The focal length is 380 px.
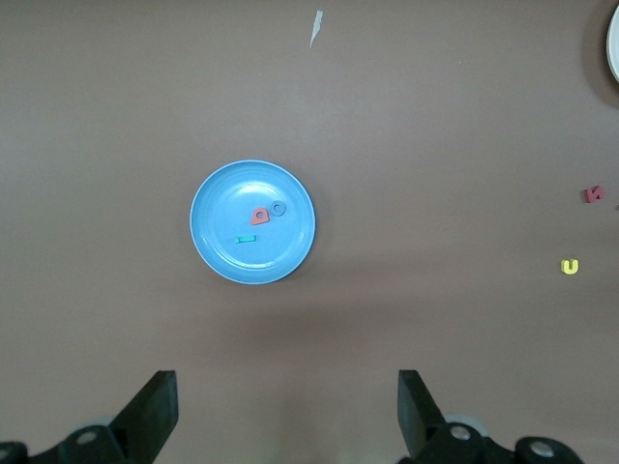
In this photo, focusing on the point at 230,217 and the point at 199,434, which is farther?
the point at 199,434

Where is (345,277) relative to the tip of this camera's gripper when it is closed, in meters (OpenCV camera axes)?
(0.066, 0.007, 0.464)

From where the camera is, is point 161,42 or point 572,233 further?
point 572,233

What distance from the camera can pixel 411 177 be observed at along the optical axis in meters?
0.603

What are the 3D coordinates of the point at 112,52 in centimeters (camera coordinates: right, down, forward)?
(-31.1, -28.6, 57.9)

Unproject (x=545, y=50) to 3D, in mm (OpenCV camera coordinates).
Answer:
(360, -286, 573)

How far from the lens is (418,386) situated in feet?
0.430

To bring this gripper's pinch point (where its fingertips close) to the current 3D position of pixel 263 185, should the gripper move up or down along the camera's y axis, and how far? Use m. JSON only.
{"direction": "up", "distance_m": 0.144}

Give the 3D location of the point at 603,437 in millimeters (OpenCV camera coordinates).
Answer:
(517, 358, 664)

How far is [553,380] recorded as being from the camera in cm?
65.1

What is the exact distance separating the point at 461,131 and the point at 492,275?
24.4 centimetres

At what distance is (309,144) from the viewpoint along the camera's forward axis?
0.598 m

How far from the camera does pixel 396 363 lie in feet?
2.127

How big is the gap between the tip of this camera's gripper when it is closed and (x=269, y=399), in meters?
0.550

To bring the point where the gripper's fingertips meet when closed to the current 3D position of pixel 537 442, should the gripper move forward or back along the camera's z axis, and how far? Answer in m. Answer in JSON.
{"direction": "back", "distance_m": 0.067}

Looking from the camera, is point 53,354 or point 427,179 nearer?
point 427,179

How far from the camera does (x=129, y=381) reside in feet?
2.159

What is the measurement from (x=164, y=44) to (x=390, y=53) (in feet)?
1.146

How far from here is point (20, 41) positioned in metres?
0.578

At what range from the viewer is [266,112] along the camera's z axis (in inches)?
23.26

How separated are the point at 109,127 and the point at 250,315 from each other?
1.252 ft

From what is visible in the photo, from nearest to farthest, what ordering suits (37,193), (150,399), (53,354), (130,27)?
1. (150,399)
2. (130,27)
3. (37,193)
4. (53,354)

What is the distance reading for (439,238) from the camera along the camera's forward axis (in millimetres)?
617

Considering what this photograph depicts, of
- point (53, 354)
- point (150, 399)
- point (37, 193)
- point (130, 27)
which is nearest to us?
point (150, 399)

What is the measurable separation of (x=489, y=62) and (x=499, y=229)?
0.264m

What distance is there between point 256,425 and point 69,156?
22.00 inches

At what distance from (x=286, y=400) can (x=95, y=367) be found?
34.3 cm
